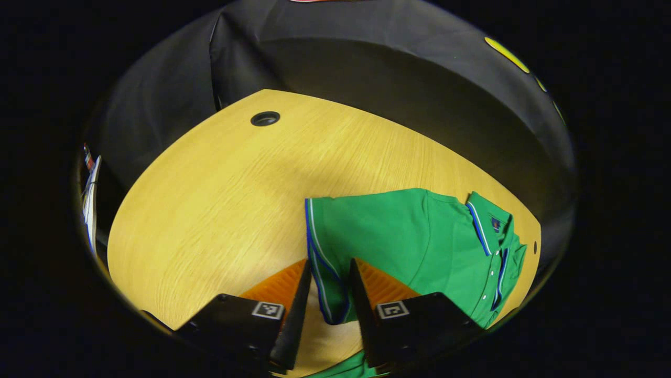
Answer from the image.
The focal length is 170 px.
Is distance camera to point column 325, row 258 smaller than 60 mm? No.
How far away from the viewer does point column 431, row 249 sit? Approximately 145 mm.
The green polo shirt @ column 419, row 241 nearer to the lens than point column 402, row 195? Yes.
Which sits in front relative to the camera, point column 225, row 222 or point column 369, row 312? Point column 369, row 312.
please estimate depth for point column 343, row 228 Approximately 152 mm.
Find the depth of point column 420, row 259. Approximately 139 mm.
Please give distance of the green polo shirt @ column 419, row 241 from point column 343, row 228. Approximately 82 mm.
